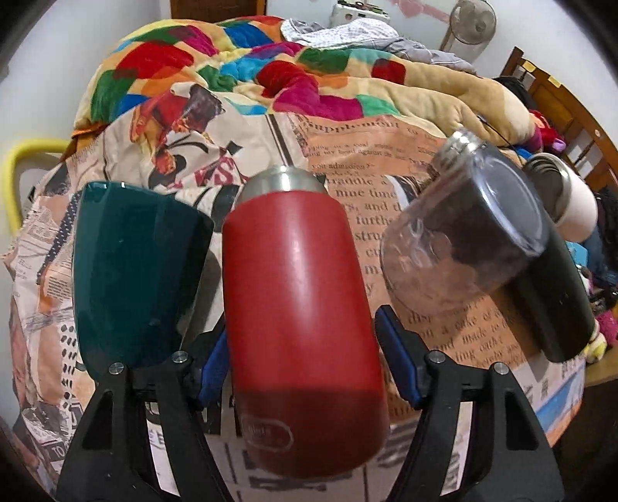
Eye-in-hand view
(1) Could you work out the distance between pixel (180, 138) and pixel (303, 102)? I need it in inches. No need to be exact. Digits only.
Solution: 8
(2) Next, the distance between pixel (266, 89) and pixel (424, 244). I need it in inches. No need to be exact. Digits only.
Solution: 18
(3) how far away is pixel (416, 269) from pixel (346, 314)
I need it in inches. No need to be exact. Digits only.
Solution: 2
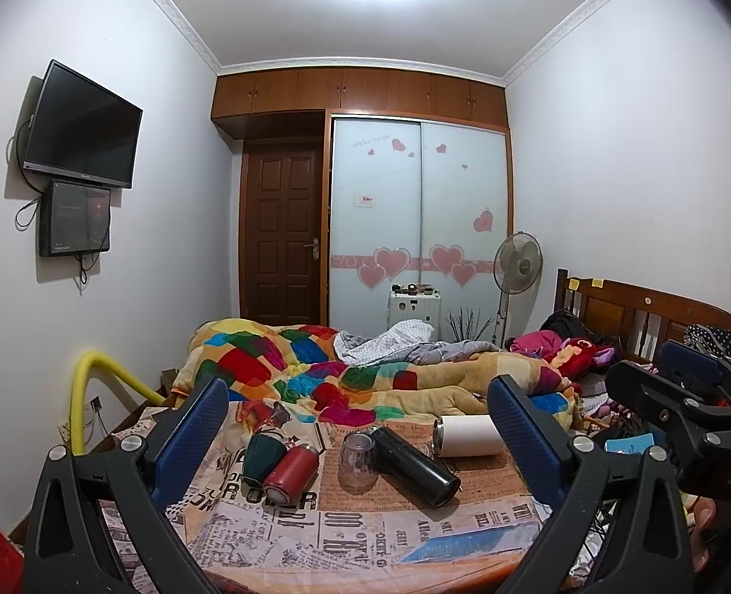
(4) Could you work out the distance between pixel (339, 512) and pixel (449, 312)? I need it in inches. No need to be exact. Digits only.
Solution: 86
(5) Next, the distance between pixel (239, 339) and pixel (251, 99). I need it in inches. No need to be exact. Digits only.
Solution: 85
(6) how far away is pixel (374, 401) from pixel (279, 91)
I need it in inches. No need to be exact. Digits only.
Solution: 97
